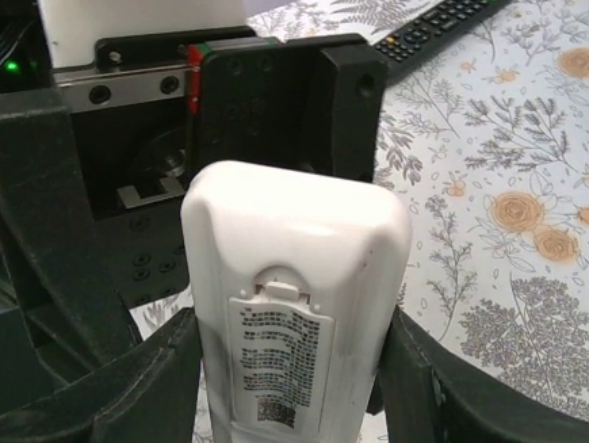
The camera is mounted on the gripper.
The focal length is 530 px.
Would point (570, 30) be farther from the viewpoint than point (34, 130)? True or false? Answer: True
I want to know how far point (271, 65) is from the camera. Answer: The camera's distance to point (271, 65) comes out to 16.1 cm.
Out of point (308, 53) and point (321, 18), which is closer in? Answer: Between point (308, 53) and point (321, 18), the one more in the foreground is point (308, 53).
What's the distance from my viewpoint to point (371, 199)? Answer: From the viewpoint of this photo, point (371, 199) is 10.5 cm away.
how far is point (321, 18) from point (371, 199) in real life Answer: As the crow flies, point (371, 199) to point (321, 18) is 57.0 cm.
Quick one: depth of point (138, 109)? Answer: The z-distance from the camera to point (138, 109) is 16.3 cm.
